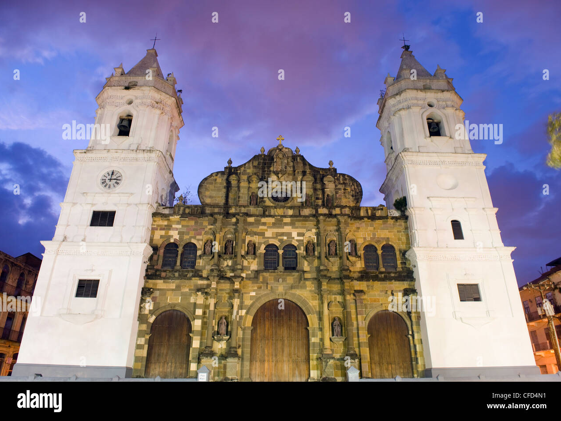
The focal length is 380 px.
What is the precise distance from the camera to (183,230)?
2347 centimetres

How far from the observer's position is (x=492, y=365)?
1990 centimetres

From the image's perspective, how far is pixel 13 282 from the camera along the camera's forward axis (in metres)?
33.5

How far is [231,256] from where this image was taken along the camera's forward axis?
74.3 ft

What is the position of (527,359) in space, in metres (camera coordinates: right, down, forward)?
(12.91, 7.80, 19.99)

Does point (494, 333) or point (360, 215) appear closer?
point (494, 333)

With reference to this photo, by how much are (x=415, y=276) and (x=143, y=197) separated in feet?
55.6

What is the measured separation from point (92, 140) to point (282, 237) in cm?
1452

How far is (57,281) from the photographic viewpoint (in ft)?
69.2

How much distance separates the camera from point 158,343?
20835 mm

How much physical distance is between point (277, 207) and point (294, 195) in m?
1.58

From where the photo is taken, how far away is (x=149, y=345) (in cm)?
2074

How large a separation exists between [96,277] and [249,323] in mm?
8839

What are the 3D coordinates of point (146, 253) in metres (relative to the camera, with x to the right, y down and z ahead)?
(-7.77, 2.50, 22.28)

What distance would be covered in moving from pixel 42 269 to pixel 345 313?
17.0 meters

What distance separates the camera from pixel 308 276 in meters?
22.3

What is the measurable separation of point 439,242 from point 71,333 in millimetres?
21009

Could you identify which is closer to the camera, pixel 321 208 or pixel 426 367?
pixel 426 367

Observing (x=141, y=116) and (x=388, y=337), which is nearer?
(x=388, y=337)

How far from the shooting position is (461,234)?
911 inches

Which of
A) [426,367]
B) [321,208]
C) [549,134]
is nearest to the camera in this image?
[549,134]

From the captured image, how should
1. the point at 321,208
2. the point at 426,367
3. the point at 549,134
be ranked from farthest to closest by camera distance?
the point at 321,208 → the point at 426,367 → the point at 549,134

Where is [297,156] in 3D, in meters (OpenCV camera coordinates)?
(1.20, -3.69, 26.47)
